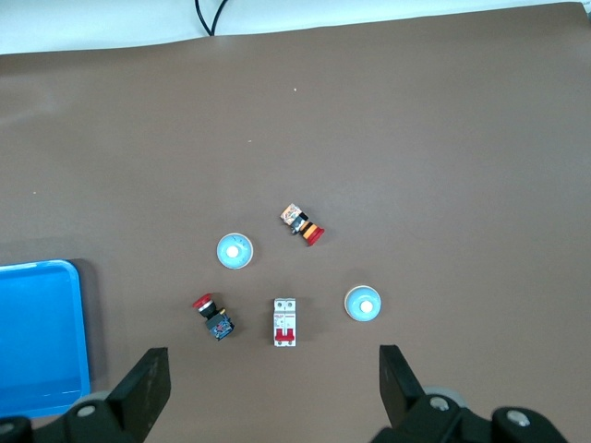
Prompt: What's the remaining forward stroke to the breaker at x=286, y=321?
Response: Approximately 15.9 inches.

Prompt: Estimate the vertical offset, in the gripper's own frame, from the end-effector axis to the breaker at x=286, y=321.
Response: Down by 5.8 inches.

